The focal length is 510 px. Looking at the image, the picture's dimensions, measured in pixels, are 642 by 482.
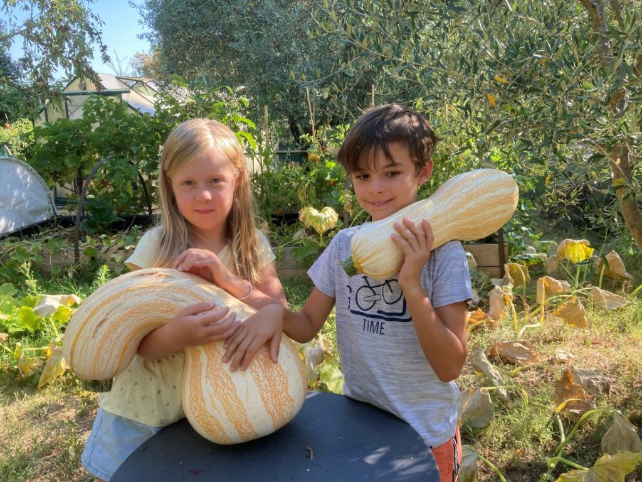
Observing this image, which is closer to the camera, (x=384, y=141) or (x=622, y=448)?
(x=384, y=141)

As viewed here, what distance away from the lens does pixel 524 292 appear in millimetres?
3576

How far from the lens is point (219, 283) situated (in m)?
1.55

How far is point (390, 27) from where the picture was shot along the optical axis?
203 cm

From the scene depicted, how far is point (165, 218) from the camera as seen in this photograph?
175 centimetres

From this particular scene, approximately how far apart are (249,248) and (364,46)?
94 centimetres

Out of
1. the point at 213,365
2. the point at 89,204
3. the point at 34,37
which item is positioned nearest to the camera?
the point at 213,365

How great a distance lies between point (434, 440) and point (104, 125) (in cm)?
479

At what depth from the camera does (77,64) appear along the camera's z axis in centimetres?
598

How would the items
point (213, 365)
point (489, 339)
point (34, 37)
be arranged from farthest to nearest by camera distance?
point (34, 37), point (489, 339), point (213, 365)

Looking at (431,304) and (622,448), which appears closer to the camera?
(431,304)

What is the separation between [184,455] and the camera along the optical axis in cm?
132

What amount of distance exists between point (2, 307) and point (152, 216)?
6.00 ft

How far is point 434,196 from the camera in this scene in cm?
152

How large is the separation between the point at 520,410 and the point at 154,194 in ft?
13.7

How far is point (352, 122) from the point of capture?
3.91 meters

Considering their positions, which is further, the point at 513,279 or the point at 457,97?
the point at 513,279

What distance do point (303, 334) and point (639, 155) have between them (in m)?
1.27

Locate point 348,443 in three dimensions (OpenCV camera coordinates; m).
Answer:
(0.07, 0.53, 1.35)

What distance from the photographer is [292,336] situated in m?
1.58

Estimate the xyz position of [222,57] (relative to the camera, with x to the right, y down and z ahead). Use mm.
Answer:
(-1495, -2794, 7805)

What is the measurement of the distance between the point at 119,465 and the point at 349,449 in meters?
0.63

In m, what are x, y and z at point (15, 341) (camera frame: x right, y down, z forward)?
(-2.03, 0.66, 3.39)
